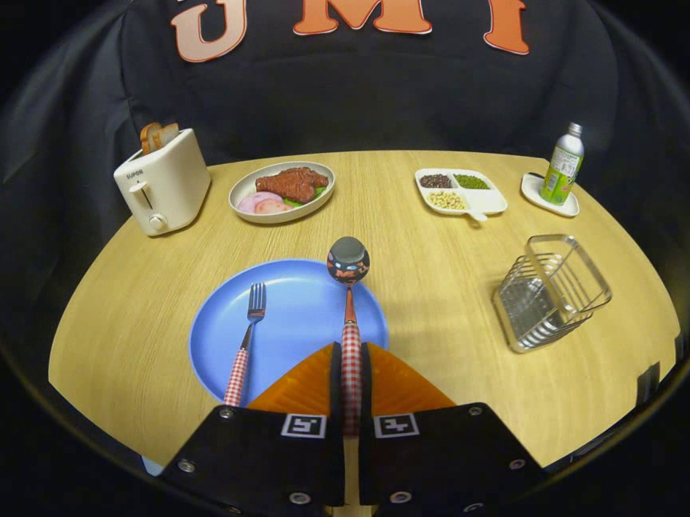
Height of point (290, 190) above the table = 2.2 centimetres
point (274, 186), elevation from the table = 2.4 centimetres
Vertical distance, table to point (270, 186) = 2.4 centimetres
